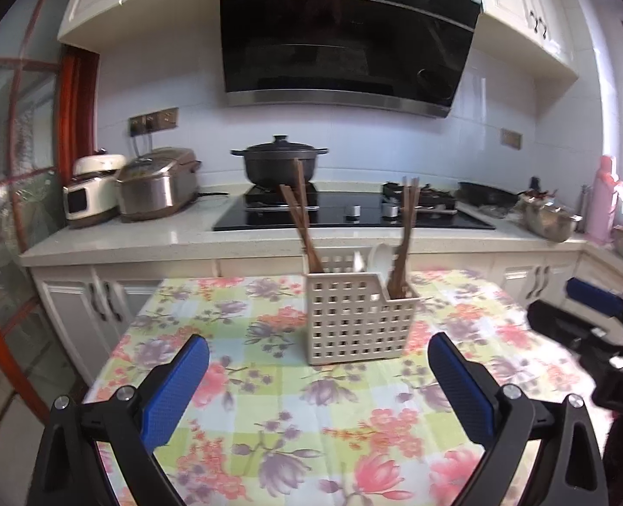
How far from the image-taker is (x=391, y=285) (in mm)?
354

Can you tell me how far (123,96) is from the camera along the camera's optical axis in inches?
33.29

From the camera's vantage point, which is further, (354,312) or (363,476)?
(354,312)

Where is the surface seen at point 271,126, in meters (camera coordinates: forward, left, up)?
(0.996, 0.165, 0.518)

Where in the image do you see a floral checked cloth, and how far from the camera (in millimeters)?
(277, 410), 280 millimeters

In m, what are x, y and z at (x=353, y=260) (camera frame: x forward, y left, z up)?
(0.376, -0.059, -0.010)

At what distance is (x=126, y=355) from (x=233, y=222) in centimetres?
40.7

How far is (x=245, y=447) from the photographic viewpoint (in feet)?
0.749

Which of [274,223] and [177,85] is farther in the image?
[177,85]

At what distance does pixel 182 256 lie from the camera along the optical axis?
0.547 m

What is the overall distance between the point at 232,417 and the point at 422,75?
1.143 m

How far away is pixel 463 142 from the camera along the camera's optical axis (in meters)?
1.065

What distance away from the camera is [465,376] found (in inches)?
2.73

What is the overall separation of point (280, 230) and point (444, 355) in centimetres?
53.7

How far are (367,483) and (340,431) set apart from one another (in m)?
0.073

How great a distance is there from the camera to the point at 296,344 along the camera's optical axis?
39.4 centimetres

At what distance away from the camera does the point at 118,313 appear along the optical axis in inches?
24.26

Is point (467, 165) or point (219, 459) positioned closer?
point (219, 459)
